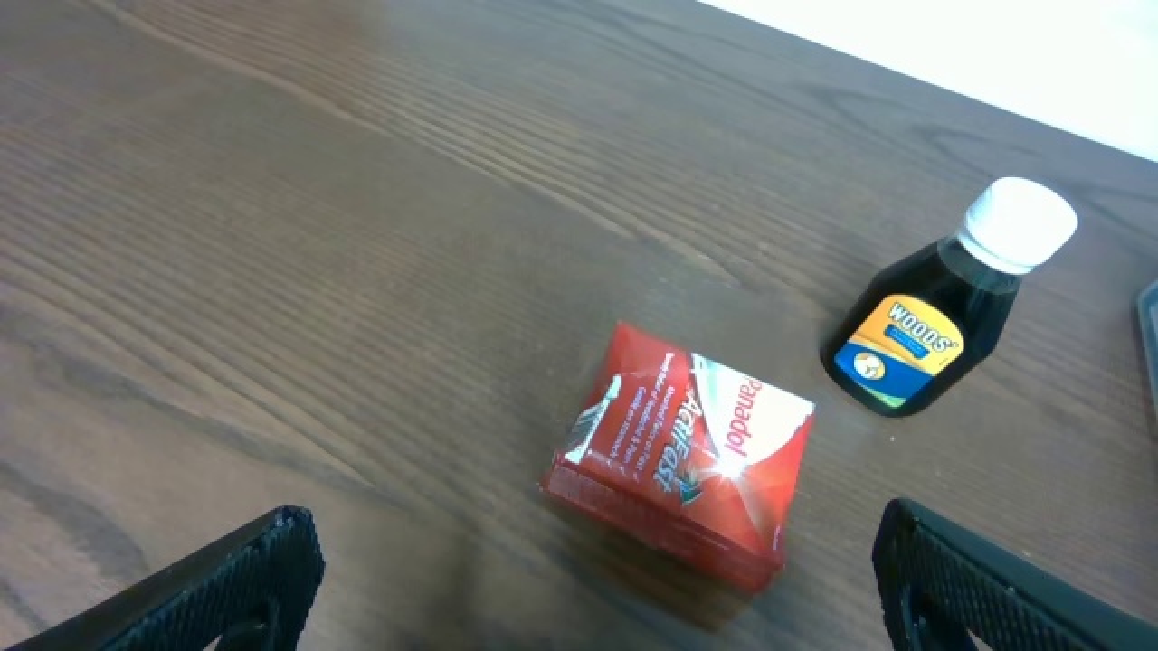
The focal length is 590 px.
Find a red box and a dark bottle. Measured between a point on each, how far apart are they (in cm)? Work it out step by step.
Red box: at (677, 460), depth ≈ 20.3 cm
Dark bottle: at (918, 333), depth ≈ 23.4 cm
Offset in the image plane ≈ 11.1 cm
Depth offset = 23.4 − 20.3 = 3.1 cm
Straight-line distance = √(offset in the image plane² + depth offset²) = √(11.1² + 3.1²) = 11.5 cm
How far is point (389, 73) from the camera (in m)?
0.388
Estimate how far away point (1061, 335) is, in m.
0.328
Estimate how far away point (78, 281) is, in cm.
25.0
